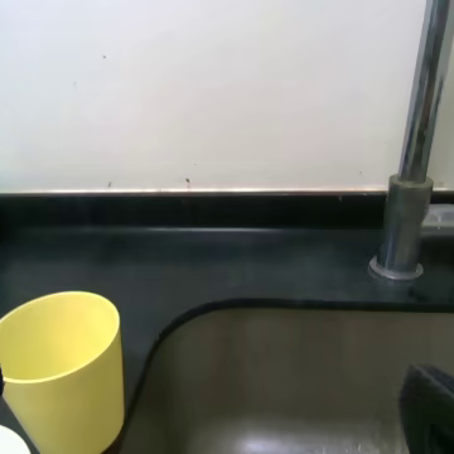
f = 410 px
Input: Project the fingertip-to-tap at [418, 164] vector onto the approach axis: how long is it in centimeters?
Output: About 27.3 cm
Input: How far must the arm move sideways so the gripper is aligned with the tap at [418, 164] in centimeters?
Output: 18.2 cm to the right
